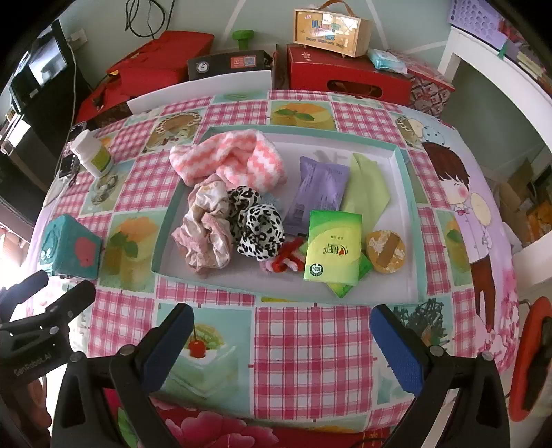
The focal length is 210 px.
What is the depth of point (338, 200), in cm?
23.3
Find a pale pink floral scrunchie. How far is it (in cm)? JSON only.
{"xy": [207, 234], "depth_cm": 19.1}
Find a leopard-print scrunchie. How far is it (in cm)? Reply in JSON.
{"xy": [257, 227], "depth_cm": 18.4}
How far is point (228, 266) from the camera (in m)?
0.224
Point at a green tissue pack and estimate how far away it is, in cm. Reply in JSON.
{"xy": [333, 250], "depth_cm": 17.4}
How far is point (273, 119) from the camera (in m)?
0.326
